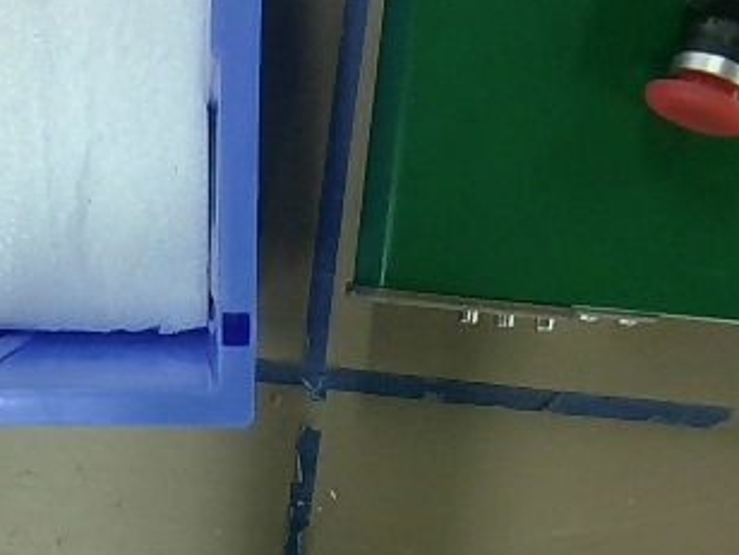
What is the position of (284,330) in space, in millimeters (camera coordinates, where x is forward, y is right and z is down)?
(467, -36, 22)

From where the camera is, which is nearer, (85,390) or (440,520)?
(85,390)

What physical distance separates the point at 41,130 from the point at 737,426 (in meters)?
0.318

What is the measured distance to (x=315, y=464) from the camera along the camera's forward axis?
471 mm

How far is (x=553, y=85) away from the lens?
0.406 m

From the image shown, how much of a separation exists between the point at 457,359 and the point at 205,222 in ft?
0.411

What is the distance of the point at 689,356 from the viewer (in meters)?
0.494

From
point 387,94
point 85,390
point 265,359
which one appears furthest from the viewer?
point 265,359

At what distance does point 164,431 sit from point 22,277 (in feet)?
0.298

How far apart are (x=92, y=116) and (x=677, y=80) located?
0.685 feet

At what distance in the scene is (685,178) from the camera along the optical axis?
0.415 metres

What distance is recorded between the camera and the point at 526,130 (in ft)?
1.328

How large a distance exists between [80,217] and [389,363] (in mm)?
143

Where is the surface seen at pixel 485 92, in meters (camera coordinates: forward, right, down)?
(0.402, 0.040, -0.064)

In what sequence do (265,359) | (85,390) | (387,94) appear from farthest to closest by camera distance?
(265,359) > (387,94) > (85,390)

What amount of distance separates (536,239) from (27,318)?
19.2cm

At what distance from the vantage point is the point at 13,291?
41.6 cm

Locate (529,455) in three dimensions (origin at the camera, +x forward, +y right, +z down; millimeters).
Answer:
(485, 68, 77)

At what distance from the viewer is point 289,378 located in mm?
468

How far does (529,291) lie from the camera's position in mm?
408

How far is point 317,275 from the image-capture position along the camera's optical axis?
46.8 centimetres

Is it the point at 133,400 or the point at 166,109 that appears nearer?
the point at 133,400

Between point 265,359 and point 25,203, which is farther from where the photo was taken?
point 265,359
